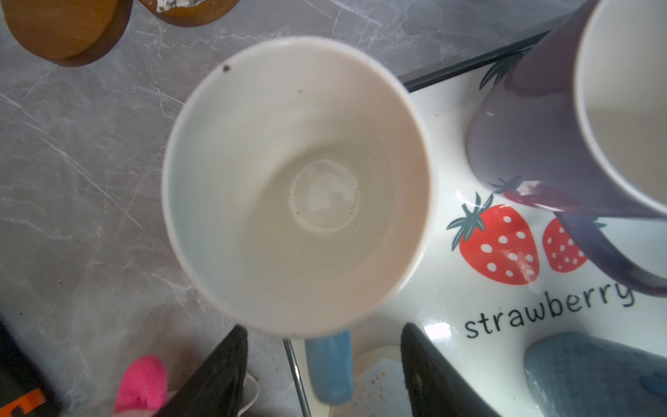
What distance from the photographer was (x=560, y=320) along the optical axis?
15.6cm

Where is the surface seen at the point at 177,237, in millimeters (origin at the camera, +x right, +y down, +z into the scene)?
(-45, 9, 71)

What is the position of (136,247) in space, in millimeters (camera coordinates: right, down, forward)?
(-155, 33, 192)

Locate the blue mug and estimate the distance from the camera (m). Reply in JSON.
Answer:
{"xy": [295, 188], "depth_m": 0.170}

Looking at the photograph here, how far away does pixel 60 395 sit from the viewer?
0.652 ft

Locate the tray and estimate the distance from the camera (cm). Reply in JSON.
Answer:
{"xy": [444, 300], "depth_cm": 16.4}

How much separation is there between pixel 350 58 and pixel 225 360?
3.70 inches

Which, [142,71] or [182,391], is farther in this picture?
[142,71]

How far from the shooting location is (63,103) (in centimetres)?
19.9

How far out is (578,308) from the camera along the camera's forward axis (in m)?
0.155

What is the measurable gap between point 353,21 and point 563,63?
13.8 cm

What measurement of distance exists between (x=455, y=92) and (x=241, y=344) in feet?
0.603

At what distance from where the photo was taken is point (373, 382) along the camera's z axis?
126 millimetres

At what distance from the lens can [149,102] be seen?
19.1 cm

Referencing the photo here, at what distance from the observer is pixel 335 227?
16.8cm

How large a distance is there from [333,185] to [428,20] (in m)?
0.131

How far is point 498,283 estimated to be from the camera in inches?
6.32

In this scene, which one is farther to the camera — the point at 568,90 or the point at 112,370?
the point at 112,370

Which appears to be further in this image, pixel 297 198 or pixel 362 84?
pixel 297 198
